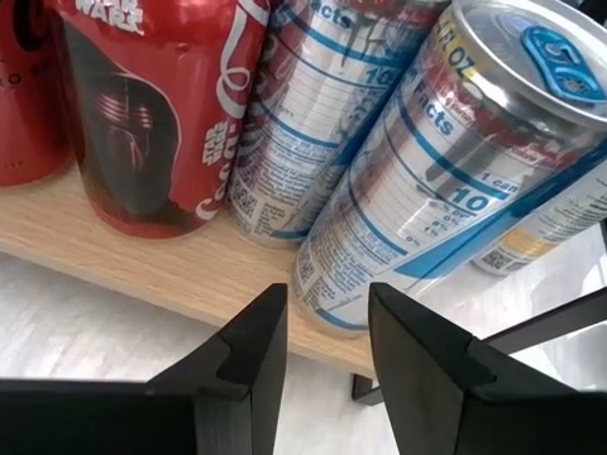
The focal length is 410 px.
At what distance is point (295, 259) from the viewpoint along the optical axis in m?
0.199

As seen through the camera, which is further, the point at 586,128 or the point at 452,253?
the point at 452,253

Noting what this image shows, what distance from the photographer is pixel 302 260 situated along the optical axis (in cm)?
18.3

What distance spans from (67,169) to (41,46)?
0.224 ft

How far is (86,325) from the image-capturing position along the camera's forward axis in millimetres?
197

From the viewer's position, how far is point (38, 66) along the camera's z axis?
138 millimetres

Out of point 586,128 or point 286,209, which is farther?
point 286,209

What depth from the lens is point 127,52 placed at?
0.100m

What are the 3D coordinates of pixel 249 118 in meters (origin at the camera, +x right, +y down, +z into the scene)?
(-0.020, -0.041, 0.151)

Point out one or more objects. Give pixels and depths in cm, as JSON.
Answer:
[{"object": "blue-topped can", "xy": [464, 151], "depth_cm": 10.0}, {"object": "red cans", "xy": [149, 114], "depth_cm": 11.7}]

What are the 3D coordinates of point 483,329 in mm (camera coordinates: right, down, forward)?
(118, 67, 276)

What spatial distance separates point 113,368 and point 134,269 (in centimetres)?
5.6

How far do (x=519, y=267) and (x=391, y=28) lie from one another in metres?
0.239

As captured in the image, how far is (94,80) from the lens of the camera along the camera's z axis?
0.359 ft

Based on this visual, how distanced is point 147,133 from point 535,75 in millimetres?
103

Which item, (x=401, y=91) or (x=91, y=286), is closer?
(x=401, y=91)

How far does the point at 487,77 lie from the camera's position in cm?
8.9

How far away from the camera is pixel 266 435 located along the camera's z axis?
7.3 cm
